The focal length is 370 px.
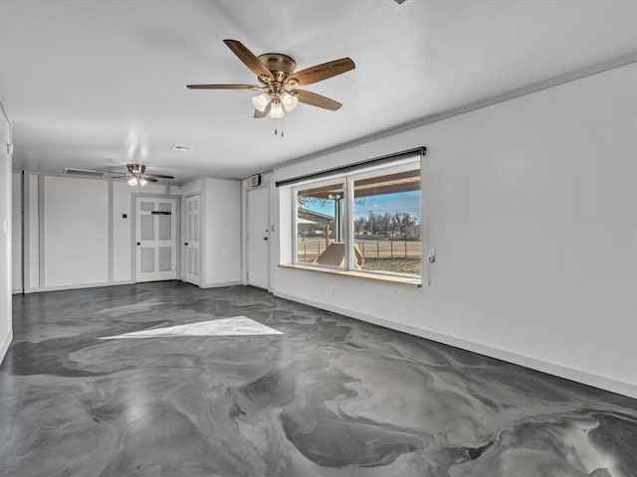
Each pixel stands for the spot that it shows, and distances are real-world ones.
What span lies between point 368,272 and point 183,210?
5532mm

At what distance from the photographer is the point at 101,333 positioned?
13.9ft

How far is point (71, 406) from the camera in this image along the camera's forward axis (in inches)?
96.7

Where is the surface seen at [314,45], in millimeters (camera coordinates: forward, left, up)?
(2355, 29, 1248)

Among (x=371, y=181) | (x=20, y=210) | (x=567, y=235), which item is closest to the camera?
(x=567, y=235)

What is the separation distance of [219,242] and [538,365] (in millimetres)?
6274

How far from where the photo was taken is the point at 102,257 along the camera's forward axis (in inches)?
307

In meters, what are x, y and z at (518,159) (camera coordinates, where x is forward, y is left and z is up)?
(3.20, -1.74, 0.69)

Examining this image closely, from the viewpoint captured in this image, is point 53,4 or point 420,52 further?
point 420,52

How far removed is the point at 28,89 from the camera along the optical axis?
3057mm

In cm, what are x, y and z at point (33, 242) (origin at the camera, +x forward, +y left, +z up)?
(706, 551, -9)

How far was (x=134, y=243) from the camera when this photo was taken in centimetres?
823

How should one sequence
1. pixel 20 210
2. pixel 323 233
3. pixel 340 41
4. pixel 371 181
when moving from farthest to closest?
pixel 20 210
pixel 323 233
pixel 371 181
pixel 340 41

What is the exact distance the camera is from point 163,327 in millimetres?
4504

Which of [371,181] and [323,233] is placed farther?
[323,233]

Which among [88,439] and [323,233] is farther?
[323,233]

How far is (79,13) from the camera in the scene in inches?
78.5

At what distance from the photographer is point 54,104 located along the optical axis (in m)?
3.41

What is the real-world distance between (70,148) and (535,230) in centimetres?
590

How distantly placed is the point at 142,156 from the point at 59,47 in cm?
357

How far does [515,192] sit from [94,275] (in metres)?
7.96

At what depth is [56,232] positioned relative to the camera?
7281 mm

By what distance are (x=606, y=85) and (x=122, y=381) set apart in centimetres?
428
